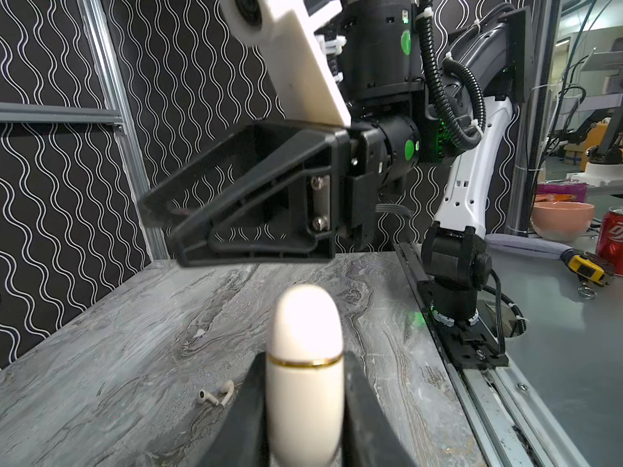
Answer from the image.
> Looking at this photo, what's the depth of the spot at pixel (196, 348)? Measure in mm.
Maybe 449 mm.
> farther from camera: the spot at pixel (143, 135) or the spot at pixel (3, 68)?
The spot at pixel (143, 135) sits farther back.
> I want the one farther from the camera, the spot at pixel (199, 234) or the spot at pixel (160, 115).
Probably the spot at pixel (160, 115).
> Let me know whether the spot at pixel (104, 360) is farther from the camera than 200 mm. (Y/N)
Y.
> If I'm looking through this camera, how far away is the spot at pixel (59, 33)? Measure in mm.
Around 568 mm.
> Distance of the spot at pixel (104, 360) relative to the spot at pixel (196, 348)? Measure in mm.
Roughly 151 mm.
